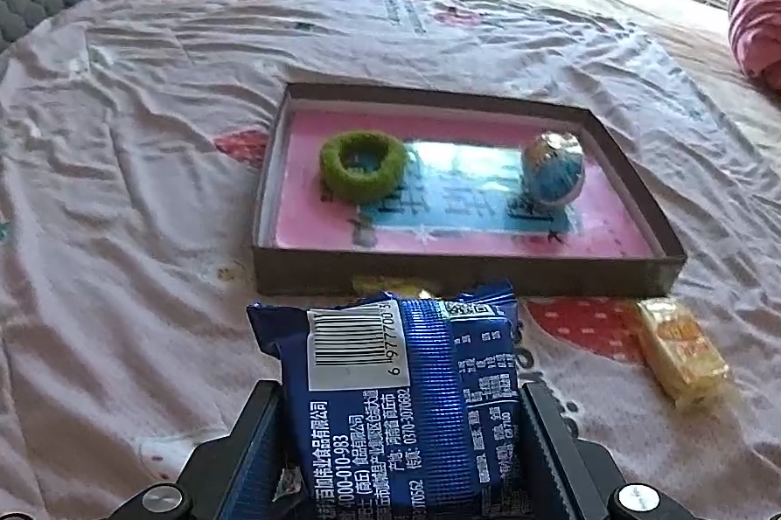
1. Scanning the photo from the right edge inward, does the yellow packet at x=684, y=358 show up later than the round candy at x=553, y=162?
No
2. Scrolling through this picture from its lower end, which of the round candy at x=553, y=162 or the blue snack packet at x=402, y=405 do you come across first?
The blue snack packet
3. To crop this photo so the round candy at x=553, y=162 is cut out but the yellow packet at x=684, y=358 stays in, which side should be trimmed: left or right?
Left
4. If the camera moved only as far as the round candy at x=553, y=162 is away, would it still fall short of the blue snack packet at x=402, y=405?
No
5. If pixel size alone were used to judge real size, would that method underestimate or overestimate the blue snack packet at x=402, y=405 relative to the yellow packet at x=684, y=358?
Overestimate
